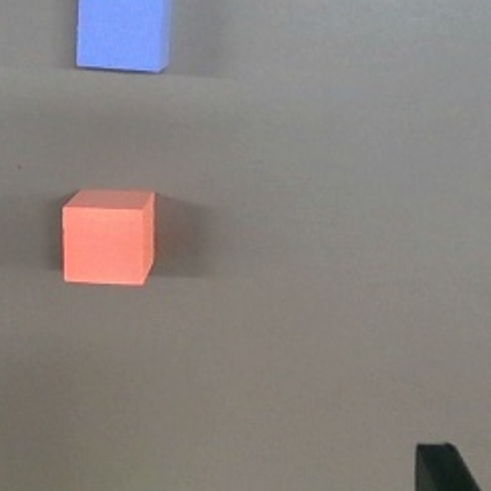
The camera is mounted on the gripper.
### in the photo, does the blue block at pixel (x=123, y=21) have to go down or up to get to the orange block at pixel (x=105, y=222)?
down

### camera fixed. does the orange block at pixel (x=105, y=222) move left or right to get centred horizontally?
right

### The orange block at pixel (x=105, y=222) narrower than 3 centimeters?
no

